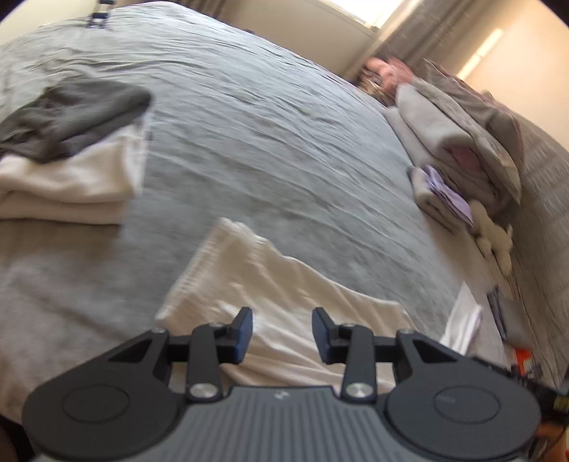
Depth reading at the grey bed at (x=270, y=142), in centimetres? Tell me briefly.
The distance from the camera to the grey bed at (x=270, y=142) is 43.5 cm.

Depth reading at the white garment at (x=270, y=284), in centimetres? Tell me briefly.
The distance from the camera to the white garment at (x=270, y=284) is 25.5 cm.

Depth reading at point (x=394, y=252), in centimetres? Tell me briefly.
The distance from the camera to point (x=394, y=252) is 42.5 cm.

